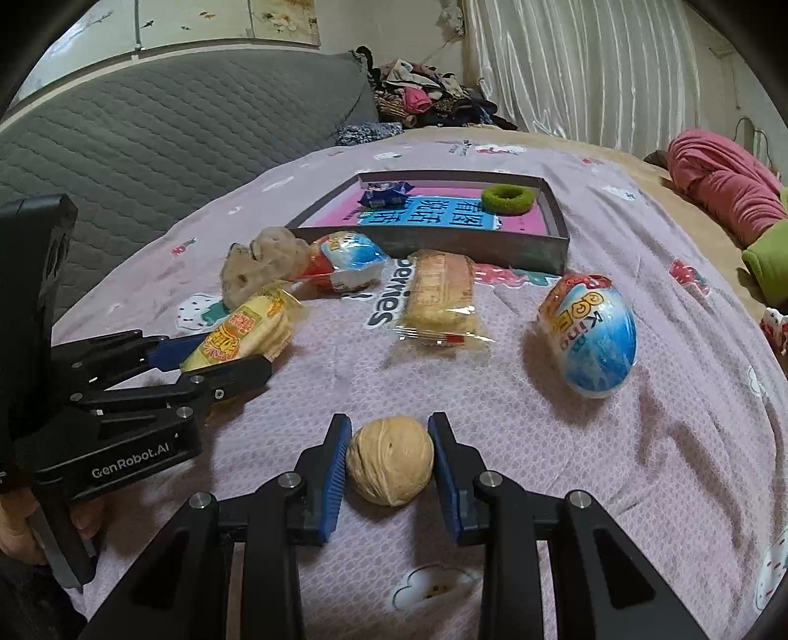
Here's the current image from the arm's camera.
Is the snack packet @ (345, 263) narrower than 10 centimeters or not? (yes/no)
yes
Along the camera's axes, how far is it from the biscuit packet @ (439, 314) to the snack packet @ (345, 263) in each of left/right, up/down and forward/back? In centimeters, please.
6 centimeters to the left; 5 centimeters up; 6 centimeters forward
